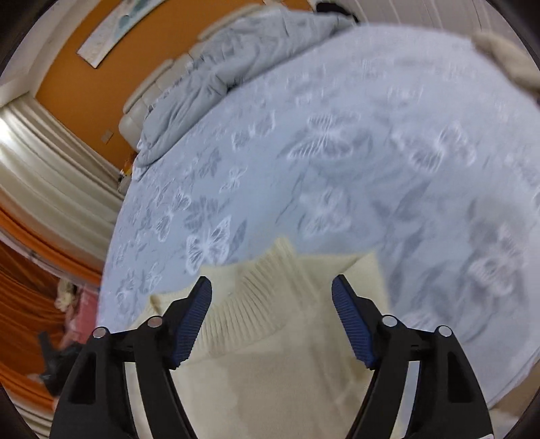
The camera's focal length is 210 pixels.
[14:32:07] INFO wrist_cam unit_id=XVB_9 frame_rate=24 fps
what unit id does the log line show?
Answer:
the unit id in the log is XVB_9.
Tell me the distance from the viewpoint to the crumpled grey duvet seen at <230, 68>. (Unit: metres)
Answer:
approx. 0.759m
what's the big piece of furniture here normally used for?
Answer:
sleeping and resting
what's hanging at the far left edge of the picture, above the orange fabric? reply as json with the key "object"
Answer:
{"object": "curtain"}
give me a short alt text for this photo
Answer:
robot gripper over cream clothing on a bed
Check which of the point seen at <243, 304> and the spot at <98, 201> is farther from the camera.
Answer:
the spot at <98, 201>
